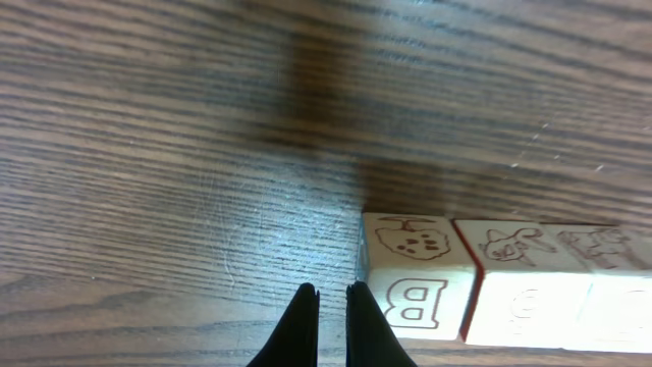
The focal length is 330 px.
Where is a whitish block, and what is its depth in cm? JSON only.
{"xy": [418, 266], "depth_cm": 9.2}
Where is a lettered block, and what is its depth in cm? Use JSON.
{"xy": [612, 329], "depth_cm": 9.9}
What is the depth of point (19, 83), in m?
0.103
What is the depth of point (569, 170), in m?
0.110
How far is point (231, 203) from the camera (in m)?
0.119
